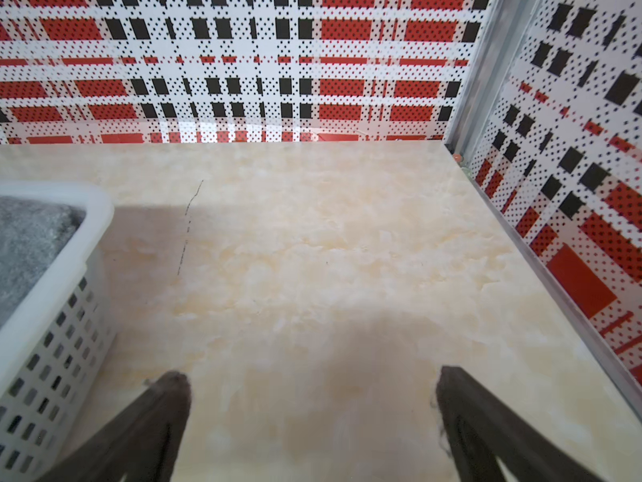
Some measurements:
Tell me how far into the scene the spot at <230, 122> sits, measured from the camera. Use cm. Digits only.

43.7

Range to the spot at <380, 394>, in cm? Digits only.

19.6

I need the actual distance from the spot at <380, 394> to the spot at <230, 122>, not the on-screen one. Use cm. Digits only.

42.0

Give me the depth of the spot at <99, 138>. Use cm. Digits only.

42.6

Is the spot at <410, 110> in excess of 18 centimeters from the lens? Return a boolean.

True

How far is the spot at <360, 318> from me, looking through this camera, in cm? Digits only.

23.6

